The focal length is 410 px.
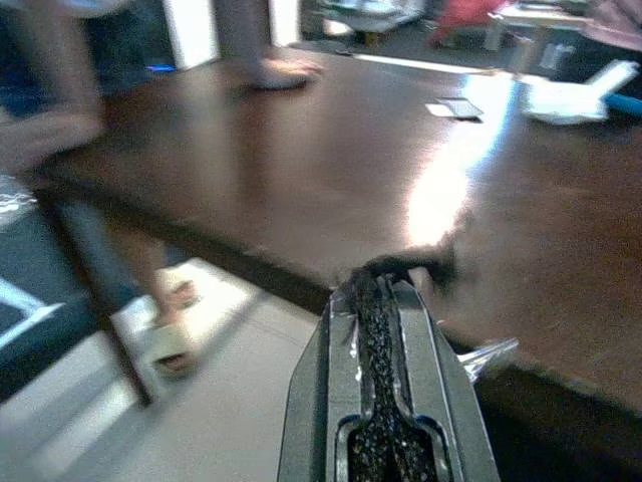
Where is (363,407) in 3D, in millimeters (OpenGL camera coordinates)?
(6, -28, -68)

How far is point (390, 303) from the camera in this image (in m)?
0.090

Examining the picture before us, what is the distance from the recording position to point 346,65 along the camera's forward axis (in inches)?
33.47

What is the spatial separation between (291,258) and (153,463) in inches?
29.77

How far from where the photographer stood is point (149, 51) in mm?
857

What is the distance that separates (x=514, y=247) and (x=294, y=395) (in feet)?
1.003

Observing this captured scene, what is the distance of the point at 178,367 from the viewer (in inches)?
39.15

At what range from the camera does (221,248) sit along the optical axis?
1.141 ft

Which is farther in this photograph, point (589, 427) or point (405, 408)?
point (589, 427)

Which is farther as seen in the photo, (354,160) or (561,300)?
(354,160)

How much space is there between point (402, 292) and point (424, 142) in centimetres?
46.3

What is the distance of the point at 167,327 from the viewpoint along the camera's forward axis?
3.345 feet

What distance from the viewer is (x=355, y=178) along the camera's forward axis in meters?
0.436

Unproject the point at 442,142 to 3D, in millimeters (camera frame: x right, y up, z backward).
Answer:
(151, 125, -521)

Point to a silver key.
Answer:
(488, 353)

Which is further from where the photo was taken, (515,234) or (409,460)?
(515,234)

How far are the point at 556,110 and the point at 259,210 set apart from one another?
17.88 inches

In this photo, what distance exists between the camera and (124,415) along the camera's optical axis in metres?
0.915
